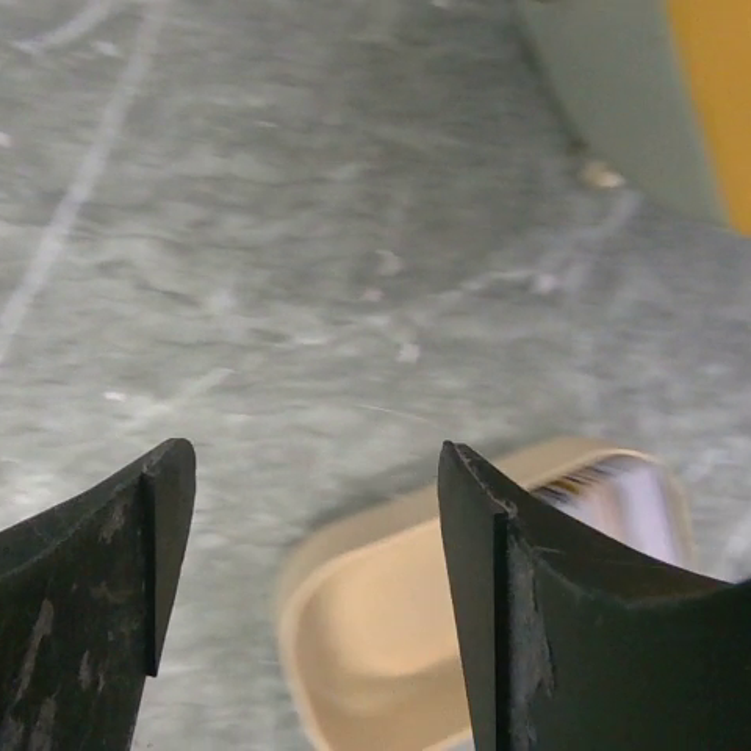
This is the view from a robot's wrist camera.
### Quick sanity check: is the shallow tan tray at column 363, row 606 closer than 0.26 m to the end effector tips? True or false?
True.

